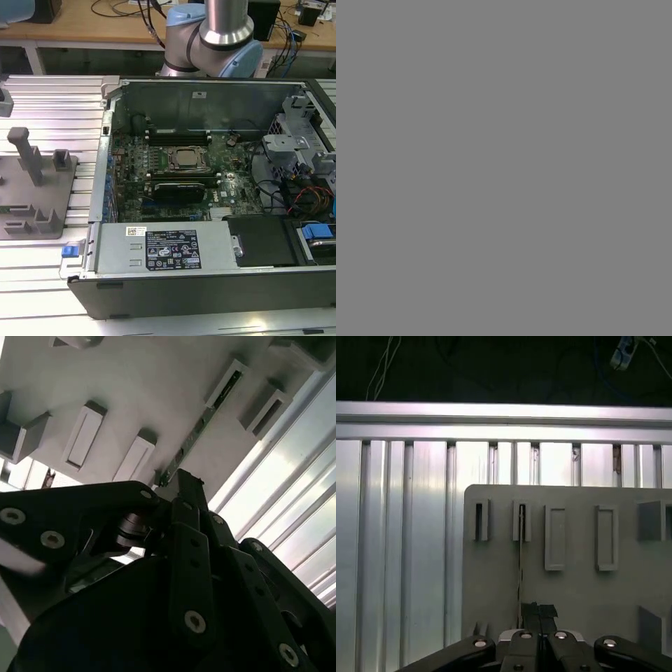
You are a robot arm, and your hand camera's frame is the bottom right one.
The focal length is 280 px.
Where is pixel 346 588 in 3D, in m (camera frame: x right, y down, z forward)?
(-0.144, 0.078, 0.259)

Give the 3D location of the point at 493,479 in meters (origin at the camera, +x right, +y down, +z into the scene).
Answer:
(-0.010, -0.023, 0.266)

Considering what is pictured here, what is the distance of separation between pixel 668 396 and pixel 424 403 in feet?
3.857

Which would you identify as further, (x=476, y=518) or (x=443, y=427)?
(x=443, y=427)

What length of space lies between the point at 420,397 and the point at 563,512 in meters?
1.044

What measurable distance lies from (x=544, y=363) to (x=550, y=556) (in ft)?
3.519

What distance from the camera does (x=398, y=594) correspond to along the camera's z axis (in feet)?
0.844

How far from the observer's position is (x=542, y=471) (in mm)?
263

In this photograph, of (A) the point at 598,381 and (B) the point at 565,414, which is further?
(A) the point at 598,381

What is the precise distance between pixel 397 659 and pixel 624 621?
0.690ft

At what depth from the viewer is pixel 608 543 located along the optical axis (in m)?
0.241

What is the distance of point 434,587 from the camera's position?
25.8cm

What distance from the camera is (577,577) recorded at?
0.248 meters

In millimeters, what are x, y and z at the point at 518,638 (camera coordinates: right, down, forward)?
(6, 56, 113)

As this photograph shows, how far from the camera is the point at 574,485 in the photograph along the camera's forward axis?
26.2 cm

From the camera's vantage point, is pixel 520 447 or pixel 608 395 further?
pixel 608 395

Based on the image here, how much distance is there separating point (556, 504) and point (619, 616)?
0.389ft

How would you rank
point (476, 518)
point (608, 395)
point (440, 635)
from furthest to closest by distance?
point (608, 395) → point (440, 635) → point (476, 518)

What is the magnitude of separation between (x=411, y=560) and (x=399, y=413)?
139 millimetres

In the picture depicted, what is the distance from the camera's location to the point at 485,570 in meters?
0.251

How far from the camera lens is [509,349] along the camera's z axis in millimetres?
1121

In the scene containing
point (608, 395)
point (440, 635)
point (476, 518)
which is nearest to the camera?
point (476, 518)

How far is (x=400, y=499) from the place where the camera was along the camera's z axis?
0.867ft
